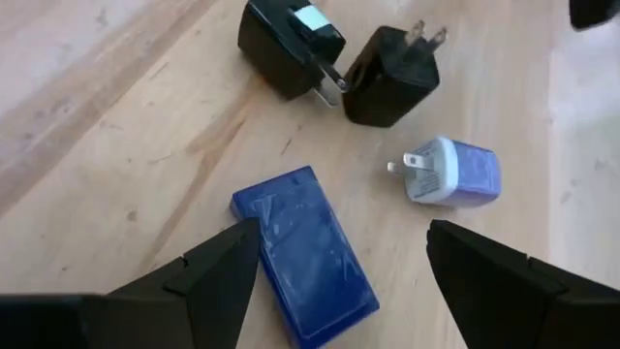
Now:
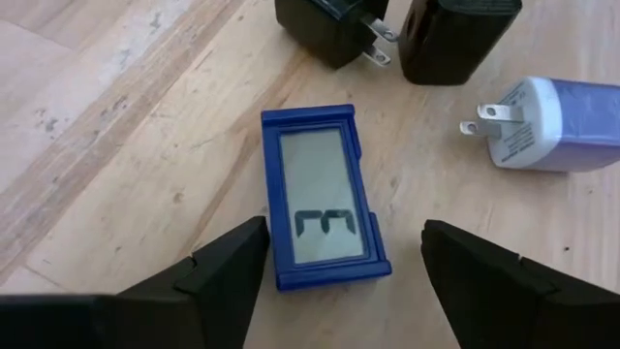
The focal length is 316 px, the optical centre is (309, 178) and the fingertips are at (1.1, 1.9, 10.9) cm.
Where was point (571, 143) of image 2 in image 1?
[462, 191]
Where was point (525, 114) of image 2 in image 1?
[435, 165]
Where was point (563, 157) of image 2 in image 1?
[456, 198]
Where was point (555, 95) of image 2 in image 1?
[455, 155]
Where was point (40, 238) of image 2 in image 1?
out of view
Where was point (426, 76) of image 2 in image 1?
[364, 120]
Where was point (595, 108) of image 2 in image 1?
[478, 166]
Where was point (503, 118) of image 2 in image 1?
[420, 166]
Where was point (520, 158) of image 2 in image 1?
[429, 197]
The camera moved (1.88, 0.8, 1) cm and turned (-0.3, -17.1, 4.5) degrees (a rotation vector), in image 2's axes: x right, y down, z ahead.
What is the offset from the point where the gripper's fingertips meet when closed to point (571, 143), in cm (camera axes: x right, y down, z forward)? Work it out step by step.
In image 1: (462, 191)
Lens distortion: small
With the camera's turn undone = (462, 191) rotated by (0.3, 17.1, -4.5) degrees = (604, 173)
Parallax in x = 604 - 571 = 33 px
Pixels from centre = 604 - 309 = 295 px
Depth = (focal length * move right - pixels from centre * move ahead) / parallax = (316 * 1.88 - 295 * 1) / 33 = (594.08 - 295) / 33 = 299.08 / 33 = 9.1 cm
Right of the camera = (x - centre x) * depth / focal length = (571 - 309) * 9.1 / 316 = 7.5 cm
Down from the camera = (y - centre y) * depth / focal length = (143 - 178) * 9.1 / 316 = -1.0 cm
Offset = (right, down, depth) - fingertips = (7.5, -1.0, 9.1) - (1.1, 1.9, 10.9) = (6.4, -2.9, -1.8) cm
Between the fingers? no
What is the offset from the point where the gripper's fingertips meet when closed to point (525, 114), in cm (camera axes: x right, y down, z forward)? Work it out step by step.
In image 1: (435, 165)
Lens distortion: small
With the camera's turn undone = (435, 165) rotated by (0.3, 17.1, -4.5) degrees = (561, 145)
Parallax in x = 561 - 525 = 36 px
Pixels from centre = 561 - 309 = 252 px
Depth = (focal length * move right - pixels from centre * move ahead) / parallax = (316 * 1.88 - 252 * 1) / 36 = (594.08 - 252) / 36 = 342.08 / 36 = 9.5 cm
Right of the camera = (x - centre x) * depth / focal length = (525 - 309) * 9.5 / 316 = 6.5 cm
Down from the camera = (y - centre y) * depth / focal length = (114 - 178) * 9.5 / 316 = -1.9 cm
Offset = (right, down, depth) - fingertips = (6.5, -1.9, 9.5) - (1.1, 1.9, 10.9) = (5.4, -3.8, -1.4) cm
Between the fingers? no
